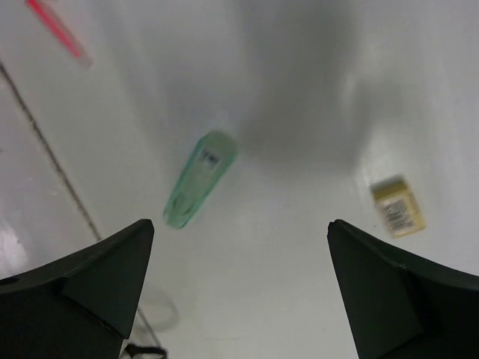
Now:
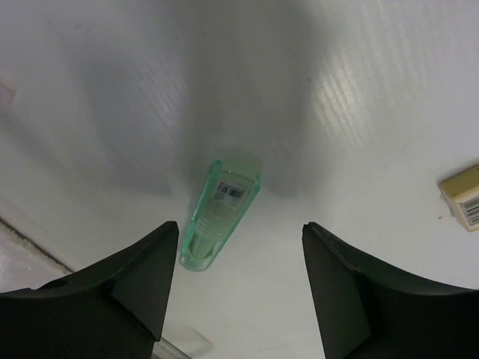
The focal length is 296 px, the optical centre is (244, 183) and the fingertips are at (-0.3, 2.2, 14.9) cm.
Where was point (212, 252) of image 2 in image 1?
[190, 211]
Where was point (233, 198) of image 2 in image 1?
[210, 163]
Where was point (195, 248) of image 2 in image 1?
[178, 204]
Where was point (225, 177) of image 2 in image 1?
[209, 146]
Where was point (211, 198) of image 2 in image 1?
[195, 161]
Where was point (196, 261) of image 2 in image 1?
[177, 217]
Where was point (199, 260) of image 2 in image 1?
[179, 216]
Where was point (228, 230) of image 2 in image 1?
[204, 192]
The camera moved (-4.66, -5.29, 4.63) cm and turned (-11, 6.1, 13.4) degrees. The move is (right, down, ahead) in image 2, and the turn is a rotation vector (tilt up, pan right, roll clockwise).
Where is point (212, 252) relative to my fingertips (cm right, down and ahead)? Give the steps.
In image 1: (190, 211)
Lens distortion: small
Corrected for the turn = (190, 211) rotated by (11, -6.1, -13.4) degrees = (159, 170)
Disparity in y = 170 - 252 = -82 px
Pixels from centre = 170 - 183 = -13 px
Depth = (focal length * move down - pixels from centre * move ahead) / disparity = (296 * (-5.29) - (-13) * 4.63) / (-82) = (-1565.84 - (-60.19)) / (-82) = -1505.65 / (-82) = 18.4 cm
Right of the camera = (x - centre x) * depth / focal length = (212 - 244) * 18.4 / 296 = -2.0 cm
Down from the camera = (y - centre y) * depth / focal length = (252 - 183) * 18.4 / 296 = 4.3 cm
Offset = (right, down, depth) - fingertips = (-2.0, 4.3, 18.4) - (-0.3, 2.2, 14.9) = (-1.7, 2.1, 3.5) cm
Between the fingers? no
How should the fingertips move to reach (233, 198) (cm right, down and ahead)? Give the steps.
In image 1: (210, 163)
Lens distortion: small
Corrected for the turn = (210, 163) rotated by (11, -6.1, -13.4) degrees = (165, 117)
Disparity in y = 117 - 198 = -81 px
Pixels from centre = 117 - 183 = -66 px
Depth = (focal length * move down - pixels from centre * move ahead) / disparity = (296 * (-5.29) - (-66) * 4.63) / (-81) = (-1565.84 - (-305.58)) / (-81) = -1260.26 / (-81) = 15.6 cm
Right of the camera = (x - centre x) * depth / focal length = (233 - 244) * 15.6 / 296 = -0.6 cm
Down from the camera = (y - centre y) * depth / focal length = (198 - 183) * 15.6 / 296 = 0.8 cm
Offset = (right, down, depth) - fingertips = (-0.6, 0.8, 15.6) - (-0.3, 2.2, 14.9) = (-0.3, -1.4, 0.7) cm
Between the fingers? maybe
